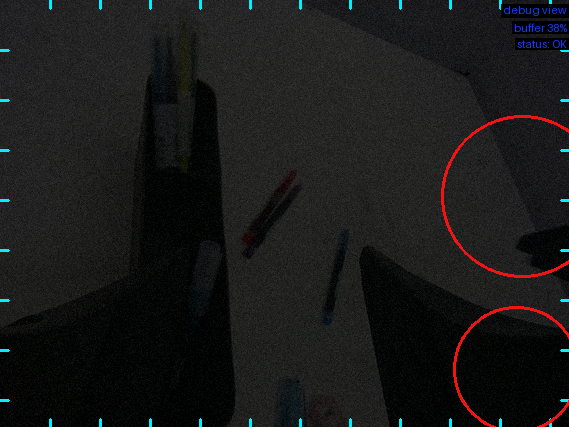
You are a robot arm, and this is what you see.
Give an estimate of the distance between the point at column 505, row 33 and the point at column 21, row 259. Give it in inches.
Close to 37.0 inches.
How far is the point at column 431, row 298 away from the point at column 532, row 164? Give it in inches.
Around 31.2 inches.
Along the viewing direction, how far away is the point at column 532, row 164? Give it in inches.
It's about 28.2 inches away.
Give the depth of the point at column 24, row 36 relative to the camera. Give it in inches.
Depth: 12.5 inches.
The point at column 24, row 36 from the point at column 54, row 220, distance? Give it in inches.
Approximately 7.4 inches.
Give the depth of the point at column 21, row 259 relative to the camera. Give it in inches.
9.7 inches from the camera.
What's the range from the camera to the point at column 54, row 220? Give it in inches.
10.5 inches or so.
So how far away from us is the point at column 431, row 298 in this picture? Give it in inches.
Around 3.6 inches.
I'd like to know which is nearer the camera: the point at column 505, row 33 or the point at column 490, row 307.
The point at column 490, row 307 is closer.
